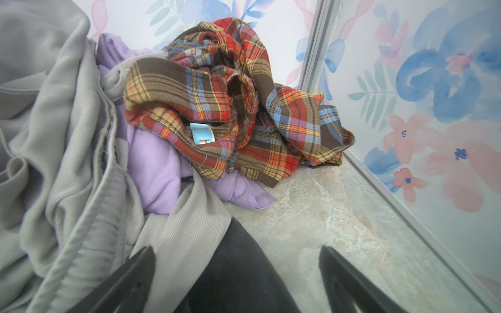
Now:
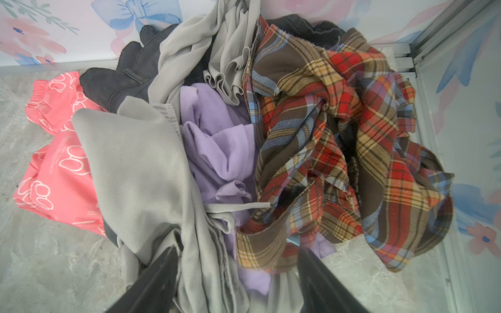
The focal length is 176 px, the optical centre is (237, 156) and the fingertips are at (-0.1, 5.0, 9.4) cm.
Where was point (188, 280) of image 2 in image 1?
[43, 99]
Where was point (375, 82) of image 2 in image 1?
[242, 27]
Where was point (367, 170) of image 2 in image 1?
[256, 73]
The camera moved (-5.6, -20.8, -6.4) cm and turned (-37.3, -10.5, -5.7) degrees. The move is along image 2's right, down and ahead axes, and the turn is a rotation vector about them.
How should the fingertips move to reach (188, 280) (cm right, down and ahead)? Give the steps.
Same point in image 1: (43, 99)
Lens distortion: small
With the camera's turn undone = (43, 99) rotated by (37.3, 10.5, 5.7) degrees = (29, -87)
Disparity in y = -87 - 280 = -367 px
Pixels from centre = -87 - 156 = -243 px
Depth = (focal length × move down - pixels from centre × move ahead) / disparity = (176 × (-20.8) - (-243) × (-6.4)) / (-367) = (-3660.8 - 1555.2) / (-367) = -5216 / (-367) = 14.2 cm
Right of the camera ≈ -3.9 cm
Down from the camera ≈ 9.4 cm
Offset = (right, down, depth) - fingertips = (-3.9, 9.4, 14.2) - (-0.1, 5.0, 9.4) = (-3.8, 4.4, 4.8) cm
Is that point where the fingertips would close? no
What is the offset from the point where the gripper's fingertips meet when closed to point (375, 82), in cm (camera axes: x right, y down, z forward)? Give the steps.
Same point in image 1: (242, 27)
Lens distortion: small
With the camera's turn undone = (242, 27) rotated by (37.3, 10.5, 5.7) degrees = (373, -469)
Disparity in y = -469 - 82 = -551 px
Pixels from centre = -469 - 156 = -625 px
Depth = (focal length × move down - pixels from centre × move ahead) / disparity = (176 × (-20.8) - (-625) × (-6.4)) / (-551) = (-3660.8 - 4000) / (-551) = -7660.8 / (-551) = 13.9 cm
Right of the camera ≈ 11.0 cm
Down from the camera ≈ -5.5 cm
Offset = (right, down, depth) - fingertips = (11.0, -5.5, 13.9) - (-0.1, 5.0, 9.4) = (11.1, -10.5, 4.5) cm
Is that point where the fingertips would close? no
